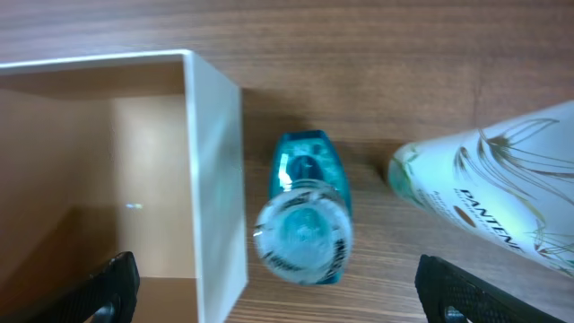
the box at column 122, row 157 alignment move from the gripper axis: 16.2cm to the left, 4.5cm down
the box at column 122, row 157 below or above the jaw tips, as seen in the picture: above
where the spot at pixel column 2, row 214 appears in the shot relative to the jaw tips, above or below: above
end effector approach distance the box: 19.0cm
